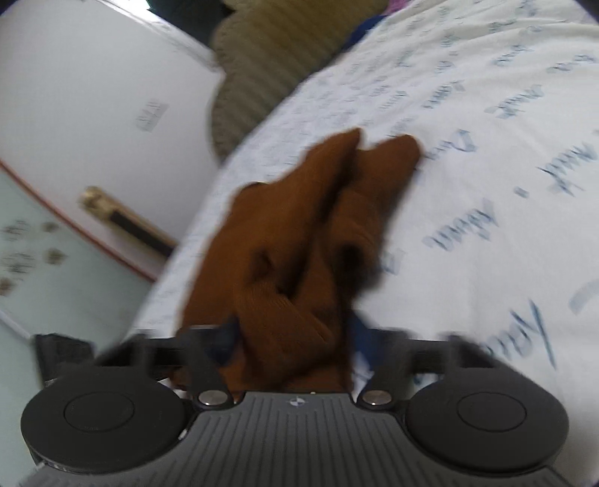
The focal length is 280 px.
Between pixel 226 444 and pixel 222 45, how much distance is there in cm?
149.2

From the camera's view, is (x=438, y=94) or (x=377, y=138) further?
(x=377, y=138)

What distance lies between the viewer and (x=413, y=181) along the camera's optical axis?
16.8 cm

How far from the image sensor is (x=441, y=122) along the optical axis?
0.17 m

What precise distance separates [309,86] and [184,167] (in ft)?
3.02

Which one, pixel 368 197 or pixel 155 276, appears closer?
pixel 368 197

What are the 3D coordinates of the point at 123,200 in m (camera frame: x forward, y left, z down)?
(1.262, 0.917, -0.267)

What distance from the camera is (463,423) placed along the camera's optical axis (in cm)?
4.3

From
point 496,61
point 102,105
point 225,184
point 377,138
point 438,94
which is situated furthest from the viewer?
point 102,105

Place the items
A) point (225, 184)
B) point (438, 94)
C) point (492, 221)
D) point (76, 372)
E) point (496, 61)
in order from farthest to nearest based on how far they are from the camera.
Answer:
1. point (225, 184)
2. point (438, 94)
3. point (496, 61)
4. point (492, 221)
5. point (76, 372)

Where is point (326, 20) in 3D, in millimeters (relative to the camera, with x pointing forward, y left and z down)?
(1095, -158, -1217)

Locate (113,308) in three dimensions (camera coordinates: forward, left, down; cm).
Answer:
(106.6, 83.9, 26.7)

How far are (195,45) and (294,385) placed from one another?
5.123ft

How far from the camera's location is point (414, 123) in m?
0.20

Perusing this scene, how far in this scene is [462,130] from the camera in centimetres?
14.8

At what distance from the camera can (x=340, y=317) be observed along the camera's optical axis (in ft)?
0.42

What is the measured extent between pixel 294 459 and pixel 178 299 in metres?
0.50

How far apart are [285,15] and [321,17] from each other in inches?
7.48

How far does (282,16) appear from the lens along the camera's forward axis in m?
1.05

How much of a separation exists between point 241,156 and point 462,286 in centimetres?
75.6

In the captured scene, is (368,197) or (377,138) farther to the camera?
(377,138)

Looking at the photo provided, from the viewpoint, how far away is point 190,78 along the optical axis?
113.3 centimetres

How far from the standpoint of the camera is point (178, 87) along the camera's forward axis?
1134mm
